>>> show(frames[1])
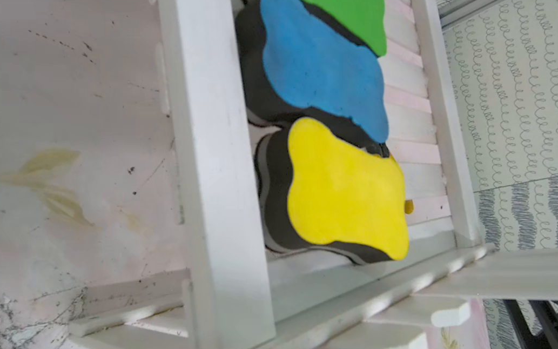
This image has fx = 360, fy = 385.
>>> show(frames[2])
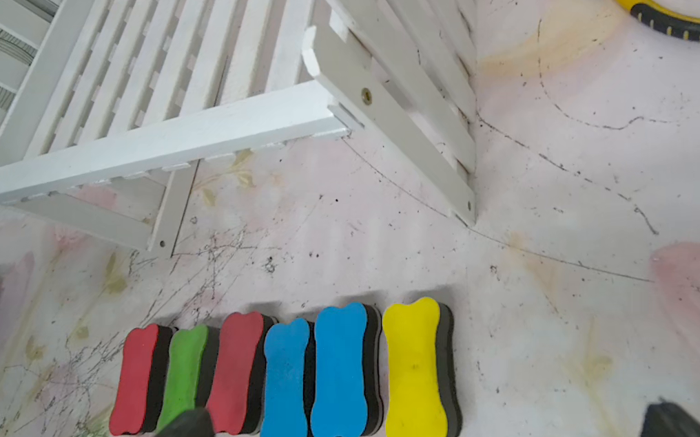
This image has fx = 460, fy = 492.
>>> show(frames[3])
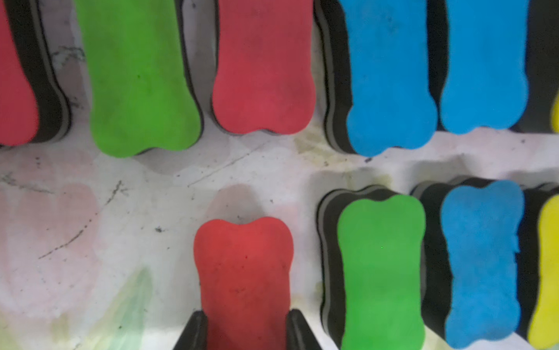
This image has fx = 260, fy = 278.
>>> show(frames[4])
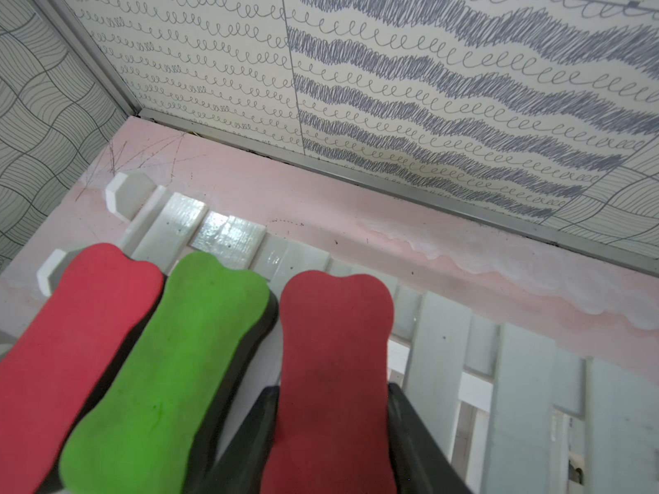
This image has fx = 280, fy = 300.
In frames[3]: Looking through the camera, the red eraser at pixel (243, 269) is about 9 cm away.
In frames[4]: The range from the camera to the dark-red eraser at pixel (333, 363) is 9 cm.
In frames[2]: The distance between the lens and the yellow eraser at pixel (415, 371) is 26 cm.
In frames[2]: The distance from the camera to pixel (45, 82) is 36 cm.
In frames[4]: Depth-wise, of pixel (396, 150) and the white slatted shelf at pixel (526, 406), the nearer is the white slatted shelf at pixel (526, 406).
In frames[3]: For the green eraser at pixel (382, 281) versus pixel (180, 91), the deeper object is the green eraser at pixel (382, 281).
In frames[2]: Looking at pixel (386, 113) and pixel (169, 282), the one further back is pixel (169, 282).
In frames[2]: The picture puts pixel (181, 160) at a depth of 24 cm.
